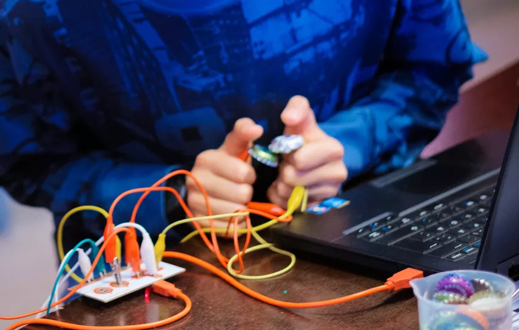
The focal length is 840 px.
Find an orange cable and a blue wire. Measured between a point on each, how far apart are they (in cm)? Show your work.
Orange cable: pixel (267, 299), depth ≈ 78.8 cm
Blue wire: pixel (63, 267), depth ≈ 82.6 cm
Difference across the image ≈ 20.1 cm
Depth difference = 82.6 - 78.8 = 3.8 cm
Distance = √(difference across the image² + depth difference²) = √(20.1² + 3.8²) = 20.5 cm
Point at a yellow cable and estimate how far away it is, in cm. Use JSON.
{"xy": [229, 266], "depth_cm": 86.9}
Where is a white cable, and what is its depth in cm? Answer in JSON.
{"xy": [87, 253], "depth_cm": 87.0}
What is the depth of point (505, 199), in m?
0.69
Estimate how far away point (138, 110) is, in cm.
110.0
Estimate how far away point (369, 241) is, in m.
0.84
